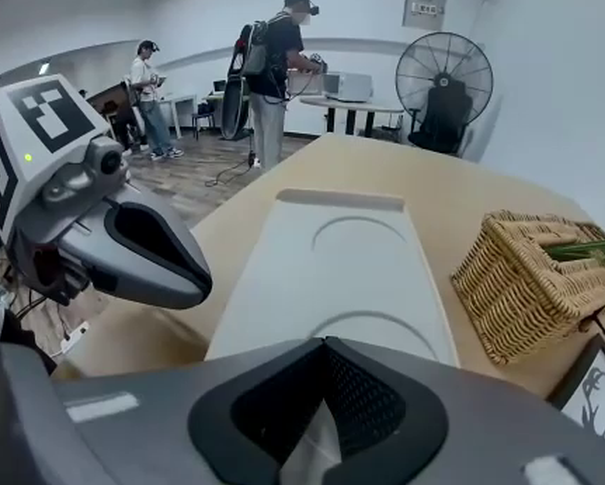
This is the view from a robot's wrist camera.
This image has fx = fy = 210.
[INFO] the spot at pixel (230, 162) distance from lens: 255.7 centimeters
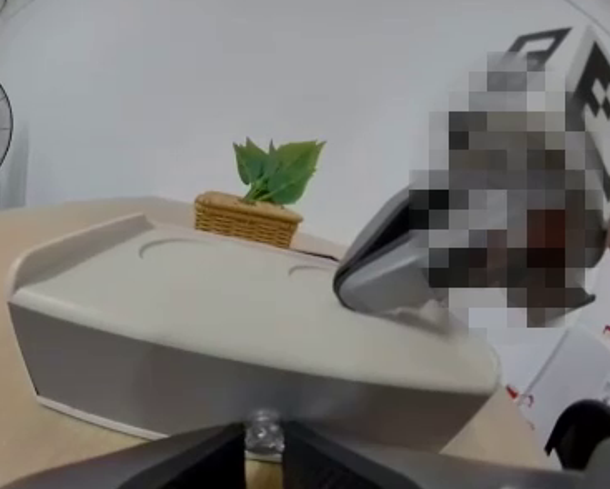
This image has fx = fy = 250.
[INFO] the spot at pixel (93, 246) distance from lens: 11.3 centimeters
